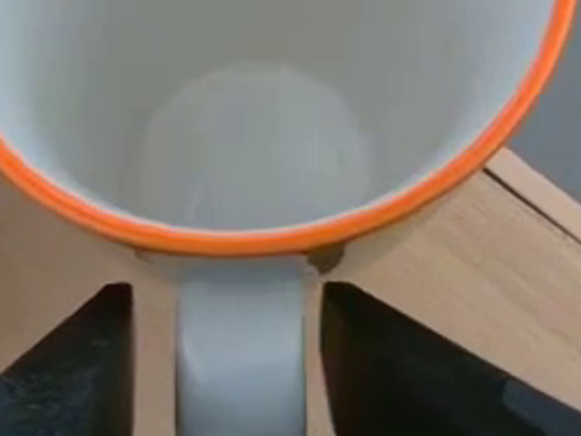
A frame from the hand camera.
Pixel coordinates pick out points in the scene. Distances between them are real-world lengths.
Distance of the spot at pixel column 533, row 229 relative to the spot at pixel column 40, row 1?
14.0 centimeters
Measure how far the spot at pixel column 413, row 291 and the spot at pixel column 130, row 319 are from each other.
11.3 centimeters
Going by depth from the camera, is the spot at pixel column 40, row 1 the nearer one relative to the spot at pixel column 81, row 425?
No
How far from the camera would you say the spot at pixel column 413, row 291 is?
19.4 centimeters
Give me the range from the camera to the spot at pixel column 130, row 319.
9.2 centimeters
